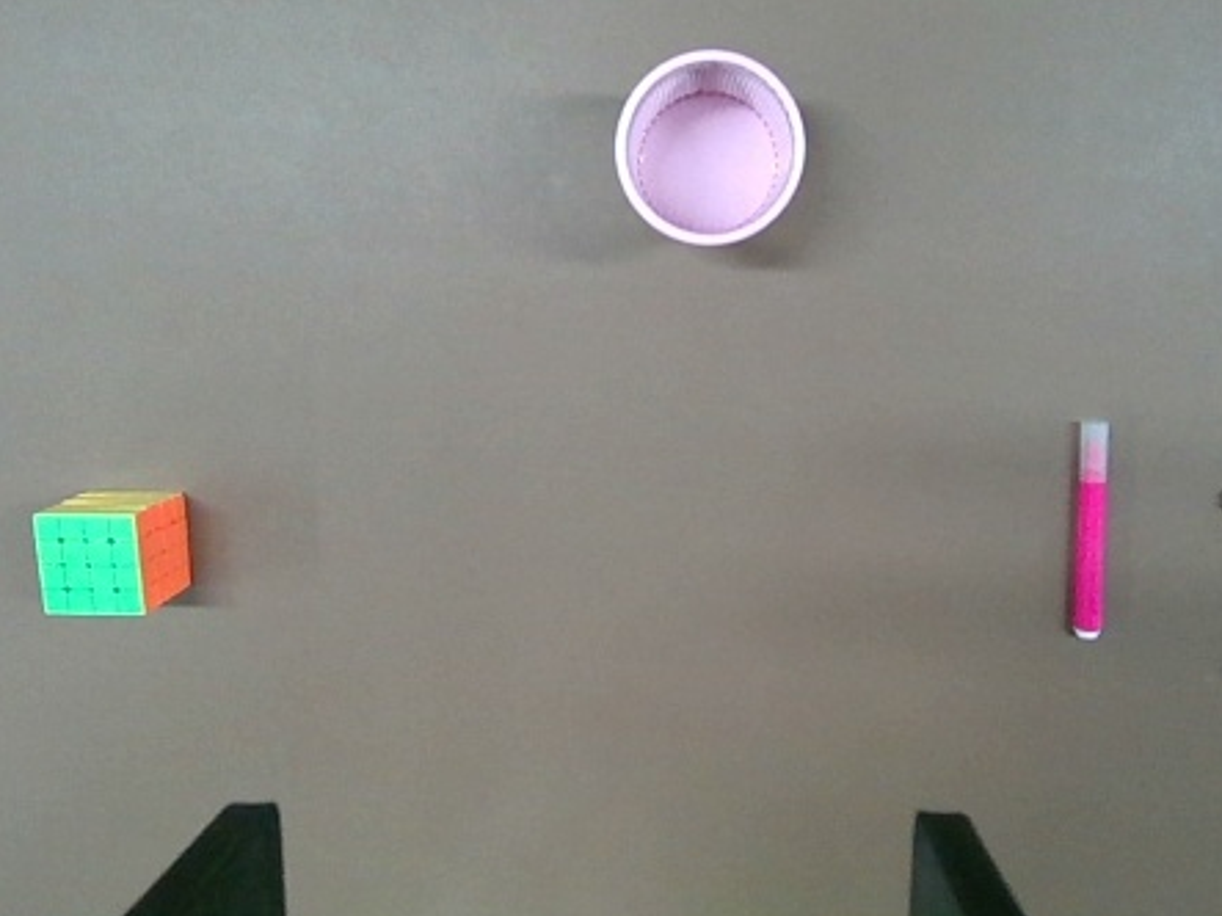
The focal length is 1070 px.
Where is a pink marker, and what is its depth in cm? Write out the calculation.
Location: (1093, 431)
Opposite edges: (1086, 638), (1095, 421)
Size in the image = sqrt((1095 - 1086)^2 + (638 - 421)^2) = 217 px
True size: about 13.2 cm
Distance from the camera = focal length * true size / size in the image = 1070 * 13.2 / 217 = 65.1 cm
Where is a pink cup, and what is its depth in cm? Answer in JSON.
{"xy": [707, 144], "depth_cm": 59.8}
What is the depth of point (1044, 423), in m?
0.628
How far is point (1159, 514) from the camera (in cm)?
63.7
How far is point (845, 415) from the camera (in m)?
0.631
